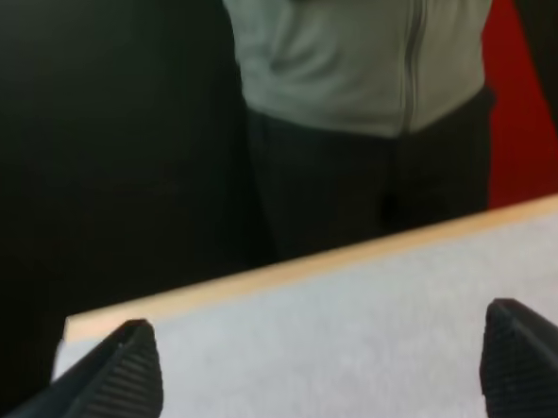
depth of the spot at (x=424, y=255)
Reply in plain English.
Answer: From where the picture was taken, the spot at (x=424, y=255) is about 66.6cm away.
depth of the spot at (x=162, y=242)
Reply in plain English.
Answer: From where the picture was taken, the spot at (x=162, y=242) is about 100.0cm away.
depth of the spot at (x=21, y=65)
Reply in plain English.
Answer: From where the picture was taken, the spot at (x=21, y=65) is about 85.8cm away.
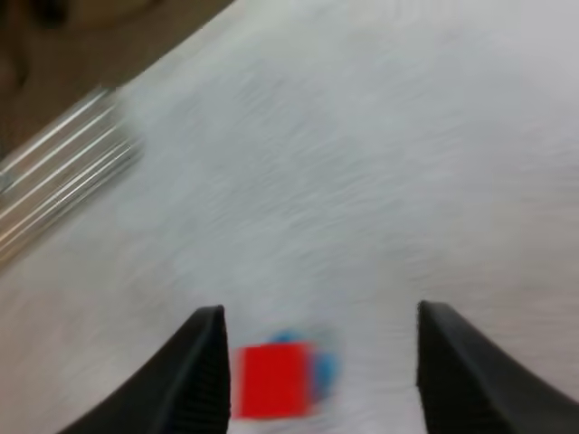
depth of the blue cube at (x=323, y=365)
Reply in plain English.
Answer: From where the picture was taken, the blue cube at (x=323, y=365) is about 36.7cm away.
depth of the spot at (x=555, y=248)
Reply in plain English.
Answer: From where the picture was taken, the spot at (x=555, y=248) is about 35.2cm away.
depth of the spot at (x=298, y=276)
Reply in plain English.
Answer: From where the picture was taken, the spot at (x=298, y=276) is about 39.2cm away.
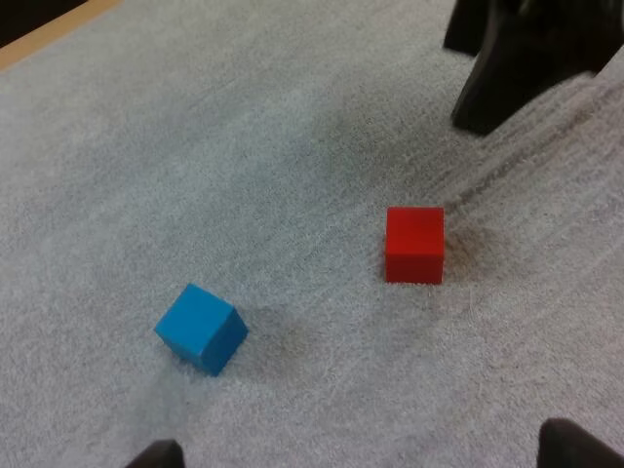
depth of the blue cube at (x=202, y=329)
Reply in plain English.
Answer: From where the picture was taken, the blue cube at (x=202, y=329) is about 28.8cm away.
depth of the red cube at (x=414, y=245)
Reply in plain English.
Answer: From where the picture was taken, the red cube at (x=414, y=245) is about 29.4cm away.
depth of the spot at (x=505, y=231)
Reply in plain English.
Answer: From where the picture was taken, the spot at (x=505, y=231) is about 33.5cm away.
